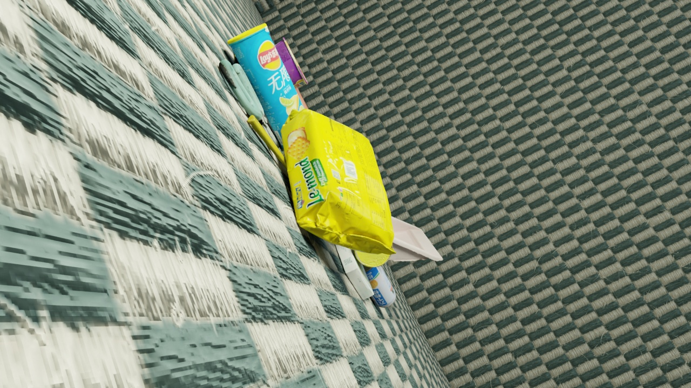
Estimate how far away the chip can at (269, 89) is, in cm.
86.1
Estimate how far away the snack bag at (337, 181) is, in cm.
75.5
